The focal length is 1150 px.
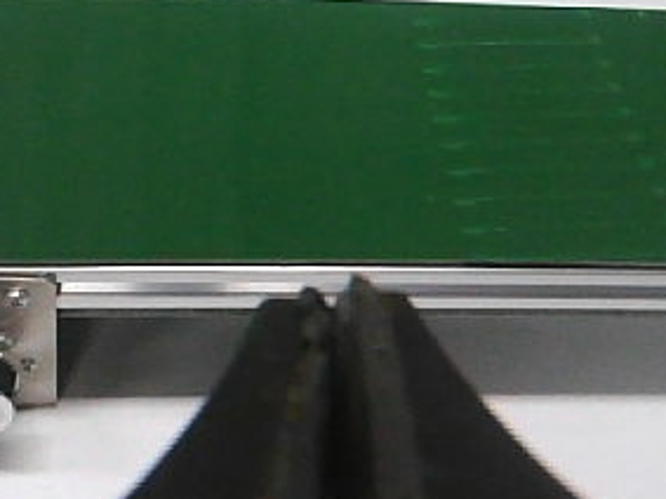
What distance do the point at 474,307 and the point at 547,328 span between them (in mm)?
77

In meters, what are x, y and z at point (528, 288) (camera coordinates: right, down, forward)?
(0.066, 0.013, 0.395)

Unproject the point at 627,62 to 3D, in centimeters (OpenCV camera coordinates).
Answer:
(12.2, -7.7, 47.2)

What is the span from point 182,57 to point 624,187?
174 millimetres

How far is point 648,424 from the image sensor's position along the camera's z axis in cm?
44.1

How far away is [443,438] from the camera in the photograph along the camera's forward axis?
0.295ft

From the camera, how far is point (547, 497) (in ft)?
0.265

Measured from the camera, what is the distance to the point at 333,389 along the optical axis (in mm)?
113

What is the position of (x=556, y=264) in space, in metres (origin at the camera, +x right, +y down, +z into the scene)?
(0.076, 0.005, 0.395)

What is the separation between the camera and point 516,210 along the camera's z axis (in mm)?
409

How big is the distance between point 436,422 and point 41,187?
12.55 inches

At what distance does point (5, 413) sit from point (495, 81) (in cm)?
22.0

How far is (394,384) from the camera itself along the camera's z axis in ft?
0.326

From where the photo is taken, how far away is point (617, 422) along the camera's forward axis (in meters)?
0.440

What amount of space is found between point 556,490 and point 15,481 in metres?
0.342

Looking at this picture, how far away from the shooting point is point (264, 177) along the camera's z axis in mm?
405

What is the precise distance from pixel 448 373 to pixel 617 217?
32.4cm

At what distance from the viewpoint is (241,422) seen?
9.3 cm
